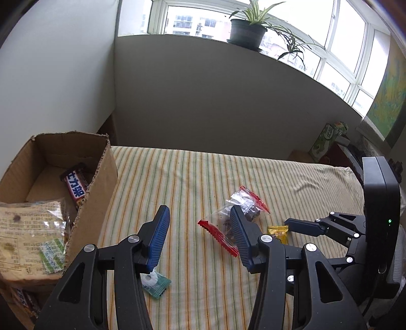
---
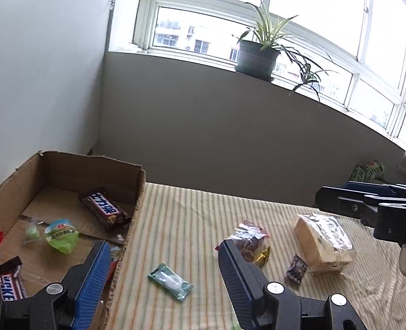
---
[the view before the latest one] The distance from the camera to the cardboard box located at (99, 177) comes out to 12.2 centimetres.
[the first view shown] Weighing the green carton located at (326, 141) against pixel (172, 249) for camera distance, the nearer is pixel (172, 249).
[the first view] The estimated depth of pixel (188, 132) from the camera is 69.5 centimetres.
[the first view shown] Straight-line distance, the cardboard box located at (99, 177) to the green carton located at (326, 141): 101.3 centimetres.
